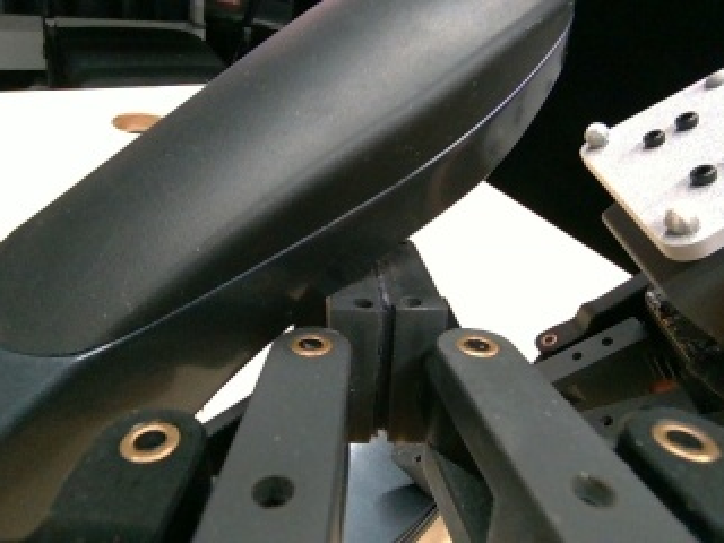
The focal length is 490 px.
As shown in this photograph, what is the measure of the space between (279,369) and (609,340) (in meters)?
0.129

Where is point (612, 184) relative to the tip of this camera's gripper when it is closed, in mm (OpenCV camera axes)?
(58, -23, 12)

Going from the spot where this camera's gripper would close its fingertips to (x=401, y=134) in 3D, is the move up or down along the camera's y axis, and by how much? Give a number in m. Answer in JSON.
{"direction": "up", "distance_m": 0.025}

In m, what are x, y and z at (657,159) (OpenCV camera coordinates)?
(0.069, -0.026, 0.119)

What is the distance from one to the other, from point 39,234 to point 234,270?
37 millimetres

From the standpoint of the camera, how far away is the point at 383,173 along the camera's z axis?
0.274 feet

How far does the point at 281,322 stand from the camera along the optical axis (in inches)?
3.44

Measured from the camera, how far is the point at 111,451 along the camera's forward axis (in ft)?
0.182

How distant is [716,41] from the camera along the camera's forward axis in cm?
78.6

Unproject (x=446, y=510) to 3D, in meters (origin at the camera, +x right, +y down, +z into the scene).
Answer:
(0.013, 0.037, 0.076)

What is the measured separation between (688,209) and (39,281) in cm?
12.3

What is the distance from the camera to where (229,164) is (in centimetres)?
8.1

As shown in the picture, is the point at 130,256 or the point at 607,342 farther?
the point at 607,342

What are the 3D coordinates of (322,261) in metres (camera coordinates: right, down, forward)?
(-0.007, -0.002, 0.085)

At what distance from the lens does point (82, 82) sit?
1.019 m

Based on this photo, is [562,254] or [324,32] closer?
[324,32]

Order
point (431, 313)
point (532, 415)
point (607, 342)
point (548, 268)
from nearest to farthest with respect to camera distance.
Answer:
point (532, 415) → point (431, 313) → point (607, 342) → point (548, 268)

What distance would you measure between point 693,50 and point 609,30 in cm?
14.3

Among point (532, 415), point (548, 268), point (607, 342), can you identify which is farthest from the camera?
point (548, 268)

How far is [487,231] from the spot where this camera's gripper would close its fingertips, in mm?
286

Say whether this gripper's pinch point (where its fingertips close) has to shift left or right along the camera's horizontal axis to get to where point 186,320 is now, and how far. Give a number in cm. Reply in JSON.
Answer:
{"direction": "left", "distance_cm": 3.1}

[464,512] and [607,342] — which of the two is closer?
[464,512]

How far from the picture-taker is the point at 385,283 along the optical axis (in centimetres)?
9.3

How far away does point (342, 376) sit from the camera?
0.069 meters

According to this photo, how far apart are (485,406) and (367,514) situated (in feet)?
0.412

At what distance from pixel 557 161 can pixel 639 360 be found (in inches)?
37.77

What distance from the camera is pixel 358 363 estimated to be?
85mm
